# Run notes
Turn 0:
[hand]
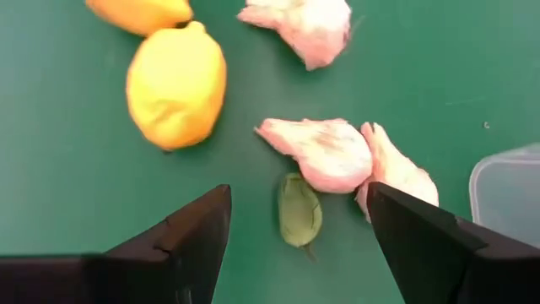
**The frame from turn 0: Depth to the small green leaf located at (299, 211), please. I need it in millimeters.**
It's 170 mm away.

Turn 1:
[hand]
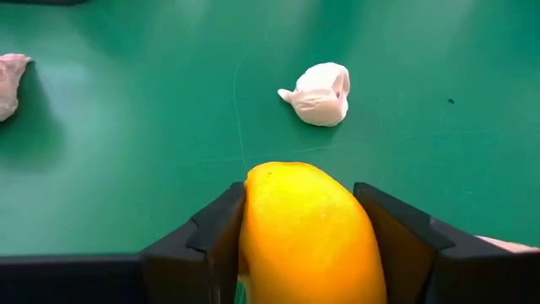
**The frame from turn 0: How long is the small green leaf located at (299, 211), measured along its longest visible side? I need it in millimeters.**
I'd put the small green leaf located at (299, 211) at 44 mm.

